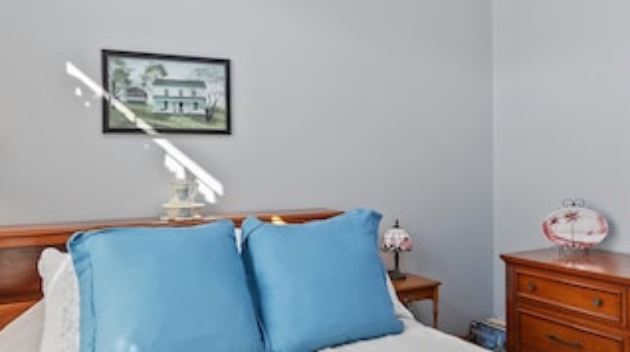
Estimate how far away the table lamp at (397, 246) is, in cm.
325.8
